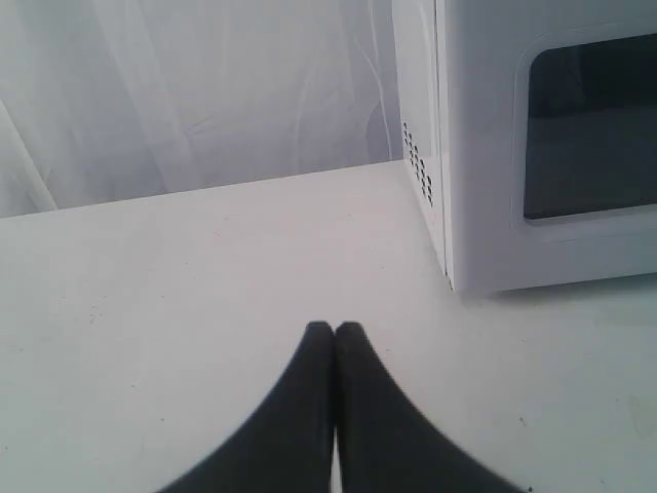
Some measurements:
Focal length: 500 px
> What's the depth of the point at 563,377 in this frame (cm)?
I'd estimate 32.4cm.
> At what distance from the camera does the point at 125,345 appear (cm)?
I'd say 41.4cm.
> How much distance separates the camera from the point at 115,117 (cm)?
64.3cm, roughly.
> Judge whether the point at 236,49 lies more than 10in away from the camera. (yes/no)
Yes.
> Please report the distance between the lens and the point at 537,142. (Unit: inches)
11.7in, roughly.
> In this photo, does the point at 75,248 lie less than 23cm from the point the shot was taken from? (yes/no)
No.
